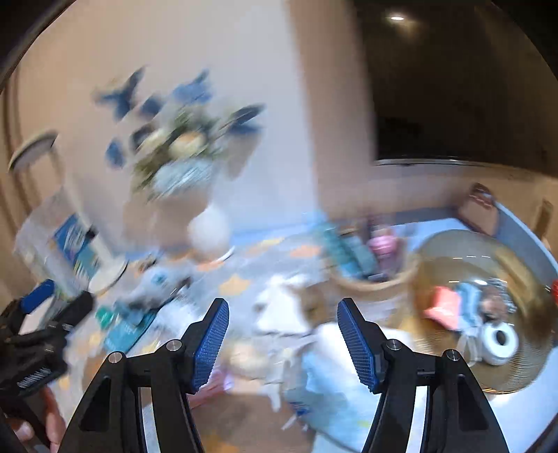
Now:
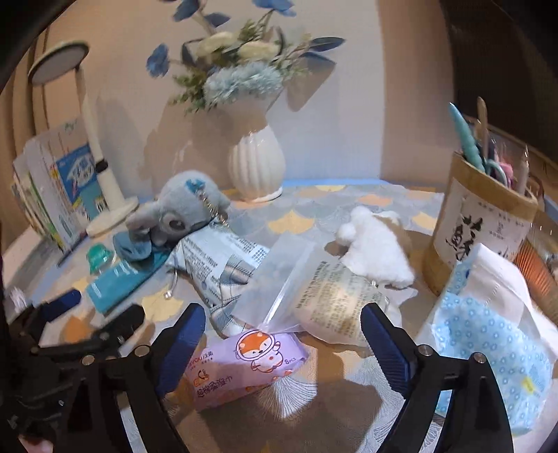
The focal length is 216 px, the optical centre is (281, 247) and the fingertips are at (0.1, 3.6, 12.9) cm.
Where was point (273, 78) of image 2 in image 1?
[204, 170]
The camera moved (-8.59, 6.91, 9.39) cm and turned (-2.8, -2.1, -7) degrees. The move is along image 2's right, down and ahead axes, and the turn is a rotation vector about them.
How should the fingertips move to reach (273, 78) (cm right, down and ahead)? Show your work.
Same point in image 1: (204, 170)
Lens distortion: too large to triangulate
Estimated depth ≈ 21.3 cm
Right of the camera ≈ -1.1 cm
Down from the camera ≈ -21.5 cm
Offset = (right, down, depth) - fingertips = (-1.1, -21.5, 21.3) - (0.1, 3.6, 12.9) = (-1.2, -25.1, 8.4) cm
Would closing now pinch that exact spot? no
